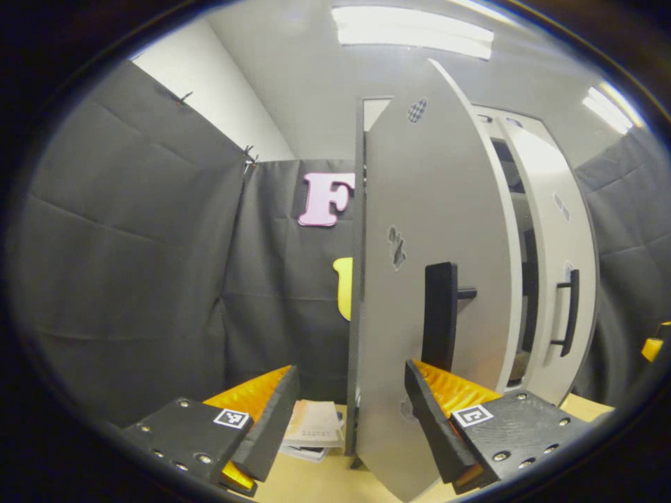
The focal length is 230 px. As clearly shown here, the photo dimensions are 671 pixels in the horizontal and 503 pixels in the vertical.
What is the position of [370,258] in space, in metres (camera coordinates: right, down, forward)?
(0.057, 0.012, 0.366)

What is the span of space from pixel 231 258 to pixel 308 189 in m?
0.564

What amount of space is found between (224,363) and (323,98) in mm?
2613

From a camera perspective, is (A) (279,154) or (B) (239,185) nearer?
(B) (239,185)

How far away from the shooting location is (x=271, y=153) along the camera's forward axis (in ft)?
6.976

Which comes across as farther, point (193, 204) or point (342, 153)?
point (342, 153)

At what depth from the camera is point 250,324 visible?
923 mm

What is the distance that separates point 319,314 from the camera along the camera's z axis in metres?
0.936

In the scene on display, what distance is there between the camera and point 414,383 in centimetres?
10.7

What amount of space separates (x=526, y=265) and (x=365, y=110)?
681 millimetres

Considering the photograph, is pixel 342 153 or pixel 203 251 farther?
pixel 342 153

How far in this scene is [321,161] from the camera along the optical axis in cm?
122.5

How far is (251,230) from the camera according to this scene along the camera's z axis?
1.073 meters

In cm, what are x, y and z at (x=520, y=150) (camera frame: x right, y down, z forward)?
(23.2, -14.8, 18.2)

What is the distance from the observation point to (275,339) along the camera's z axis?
0.907 m

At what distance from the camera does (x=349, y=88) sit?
5.369ft

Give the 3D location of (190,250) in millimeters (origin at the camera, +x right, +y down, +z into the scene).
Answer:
(-621, -7, 814)

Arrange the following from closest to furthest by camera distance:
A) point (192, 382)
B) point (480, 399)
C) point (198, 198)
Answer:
1. point (480, 399)
2. point (192, 382)
3. point (198, 198)

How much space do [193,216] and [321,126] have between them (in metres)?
2.106

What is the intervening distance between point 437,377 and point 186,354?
97.8cm

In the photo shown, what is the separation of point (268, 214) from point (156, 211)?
577 mm

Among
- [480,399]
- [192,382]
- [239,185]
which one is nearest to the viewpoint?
[480,399]

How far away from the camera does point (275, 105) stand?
1.914 meters
